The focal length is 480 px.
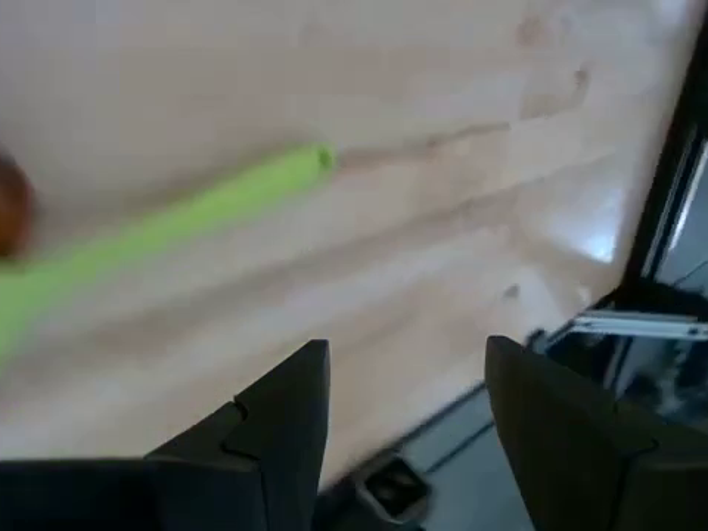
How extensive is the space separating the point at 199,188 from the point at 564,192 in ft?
1.029

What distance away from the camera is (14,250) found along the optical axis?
5.88 inches

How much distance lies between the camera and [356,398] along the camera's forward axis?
316 mm

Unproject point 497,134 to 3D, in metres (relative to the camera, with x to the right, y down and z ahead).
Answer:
(0.093, -0.084, 0.307)

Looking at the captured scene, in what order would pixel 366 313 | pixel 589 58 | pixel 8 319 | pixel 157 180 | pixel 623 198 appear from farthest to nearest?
pixel 623 198
pixel 589 58
pixel 366 313
pixel 157 180
pixel 8 319

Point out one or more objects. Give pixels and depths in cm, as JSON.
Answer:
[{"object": "light wooden tabletop", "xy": [474, 192], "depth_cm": 31.5}, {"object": "lime-green spatula", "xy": [105, 258], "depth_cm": 16.3}]

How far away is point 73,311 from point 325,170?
11.9 cm

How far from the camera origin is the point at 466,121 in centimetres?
28.2

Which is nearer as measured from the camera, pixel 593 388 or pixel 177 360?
pixel 593 388

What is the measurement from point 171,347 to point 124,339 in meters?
0.021

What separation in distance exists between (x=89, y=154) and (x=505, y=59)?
23.3 centimetres

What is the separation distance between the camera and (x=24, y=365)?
0.570 feet

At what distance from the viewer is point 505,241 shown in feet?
1.195

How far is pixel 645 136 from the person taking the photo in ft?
1.518

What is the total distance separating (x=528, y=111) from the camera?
12.58 inches

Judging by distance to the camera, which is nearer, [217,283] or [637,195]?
[217,283]

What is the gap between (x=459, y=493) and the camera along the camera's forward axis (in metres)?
0.497

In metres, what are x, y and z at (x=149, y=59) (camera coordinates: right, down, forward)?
(-0.070, -0.070, 0.163)
